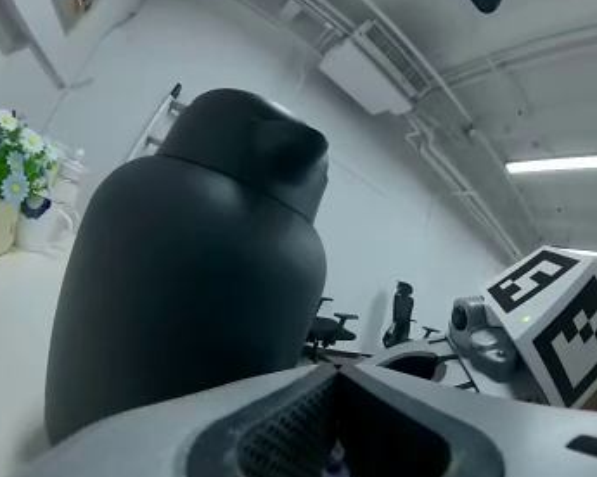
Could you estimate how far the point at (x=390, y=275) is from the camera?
3.34 m
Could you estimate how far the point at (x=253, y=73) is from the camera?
2.33 m
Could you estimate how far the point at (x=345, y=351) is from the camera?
3.08 m
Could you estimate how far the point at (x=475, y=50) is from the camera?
1.93 m
